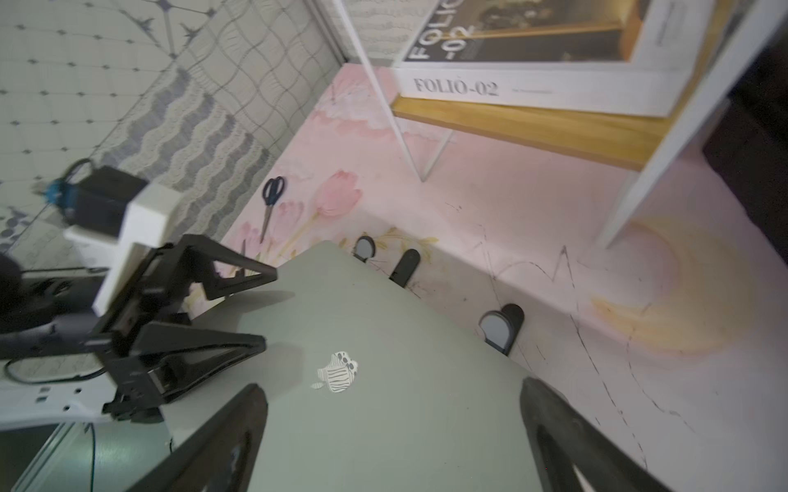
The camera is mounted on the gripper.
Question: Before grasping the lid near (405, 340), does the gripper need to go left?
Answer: Nope

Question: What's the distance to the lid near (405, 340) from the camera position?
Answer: ~0.244 meters

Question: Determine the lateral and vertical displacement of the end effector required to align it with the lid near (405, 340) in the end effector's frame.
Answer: Right 0.012 meters and down 0.095 meters

